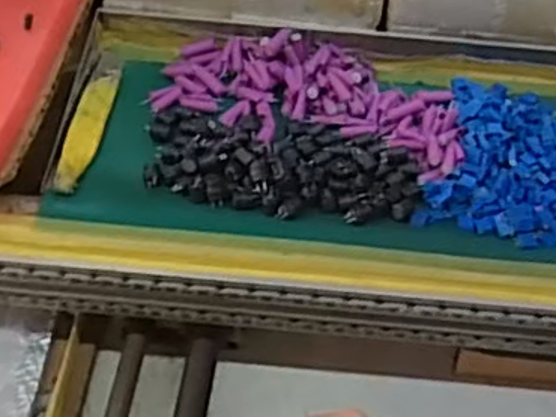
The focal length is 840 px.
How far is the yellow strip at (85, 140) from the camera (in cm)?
56.2
